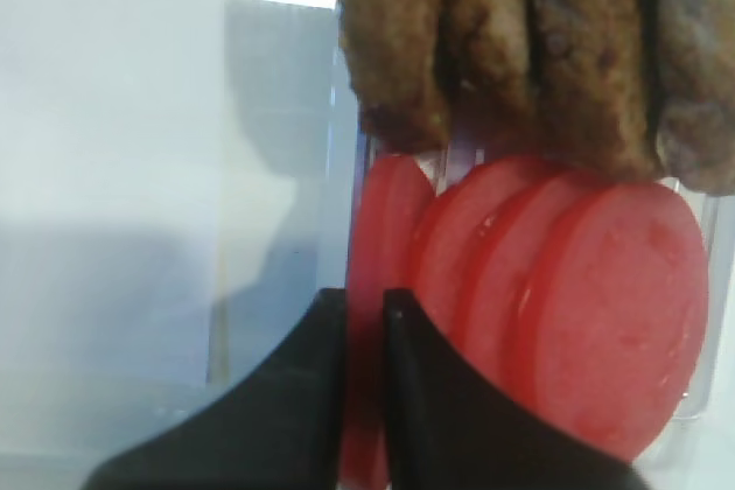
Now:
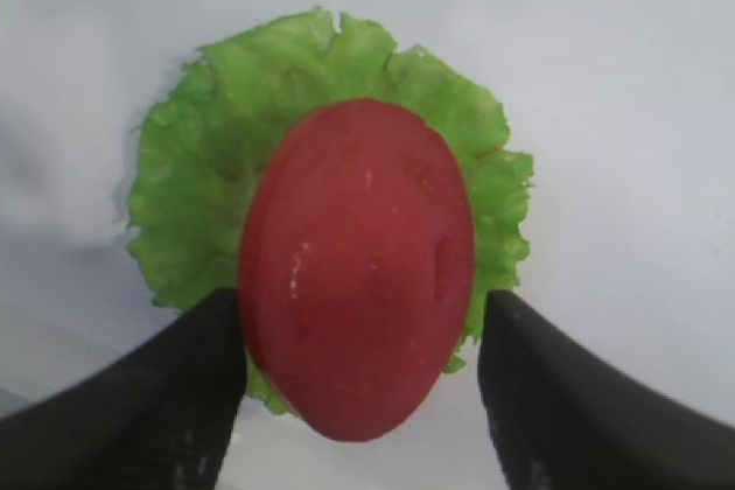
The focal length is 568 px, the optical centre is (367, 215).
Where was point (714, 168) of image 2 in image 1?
out of view
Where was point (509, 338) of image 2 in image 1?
on the gripper
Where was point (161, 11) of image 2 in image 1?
out of view
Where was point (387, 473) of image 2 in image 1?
out of view
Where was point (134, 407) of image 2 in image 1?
on the gripper
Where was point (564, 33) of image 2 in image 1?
out of view
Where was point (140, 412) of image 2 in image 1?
on the gripper
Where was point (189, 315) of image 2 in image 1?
on the gripper
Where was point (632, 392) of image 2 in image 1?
on the gripper
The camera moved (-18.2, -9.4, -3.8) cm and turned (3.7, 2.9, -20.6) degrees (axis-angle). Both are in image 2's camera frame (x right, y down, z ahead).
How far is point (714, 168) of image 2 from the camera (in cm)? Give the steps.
In image 1: out of view, so can't triangulate
Depth by eye ≈ 19.8 cm
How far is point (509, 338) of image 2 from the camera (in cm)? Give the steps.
In image 1: it moves with the camera, so can't triangulate
Depth by eye ≈ 10.3 cm
